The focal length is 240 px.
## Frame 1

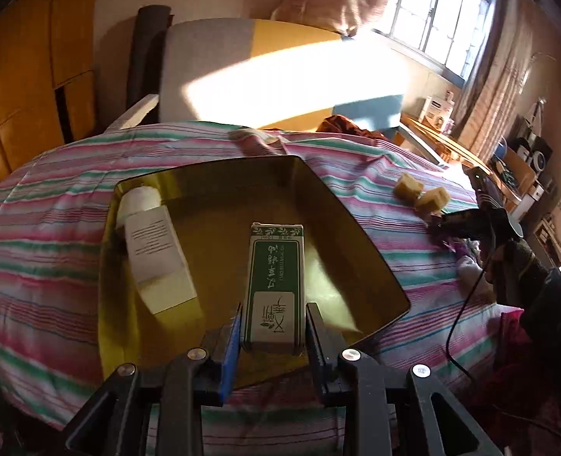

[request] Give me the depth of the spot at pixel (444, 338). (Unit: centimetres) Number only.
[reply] 22.7
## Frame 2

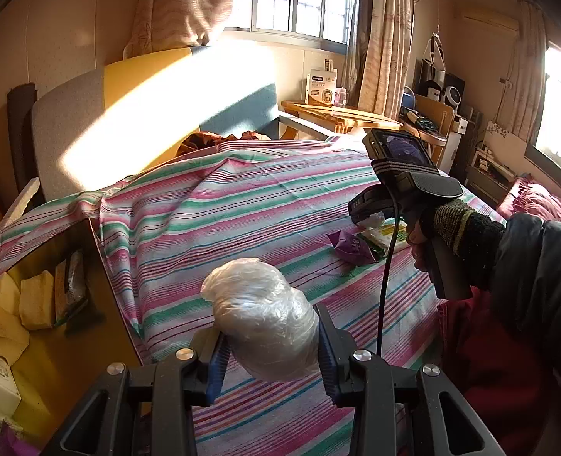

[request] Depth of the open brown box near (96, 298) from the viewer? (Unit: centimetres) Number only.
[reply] 20.9
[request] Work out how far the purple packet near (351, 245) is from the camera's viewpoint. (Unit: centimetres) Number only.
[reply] 27.2
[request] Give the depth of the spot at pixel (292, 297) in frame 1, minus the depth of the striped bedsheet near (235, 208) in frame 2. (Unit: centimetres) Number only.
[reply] -26.0
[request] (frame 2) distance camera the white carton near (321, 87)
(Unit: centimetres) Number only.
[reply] 113.0
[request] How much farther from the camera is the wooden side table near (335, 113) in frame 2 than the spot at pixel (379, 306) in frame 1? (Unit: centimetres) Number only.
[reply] 81.1
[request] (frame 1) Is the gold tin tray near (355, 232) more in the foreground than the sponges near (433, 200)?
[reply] Yes
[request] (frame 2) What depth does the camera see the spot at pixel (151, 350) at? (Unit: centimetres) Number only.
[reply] 17.5
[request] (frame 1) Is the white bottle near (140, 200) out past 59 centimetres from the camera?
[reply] No
